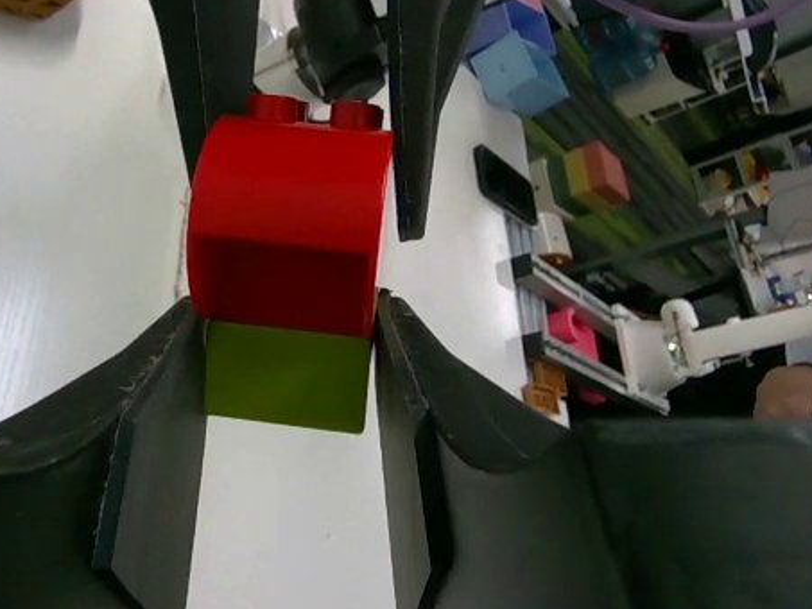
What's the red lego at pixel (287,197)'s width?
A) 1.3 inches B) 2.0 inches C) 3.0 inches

A)

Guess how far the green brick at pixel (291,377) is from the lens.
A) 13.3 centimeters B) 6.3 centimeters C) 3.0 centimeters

A)

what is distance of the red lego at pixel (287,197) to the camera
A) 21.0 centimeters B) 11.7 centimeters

B)

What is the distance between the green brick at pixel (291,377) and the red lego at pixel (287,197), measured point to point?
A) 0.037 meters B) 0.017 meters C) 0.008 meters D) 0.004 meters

A)

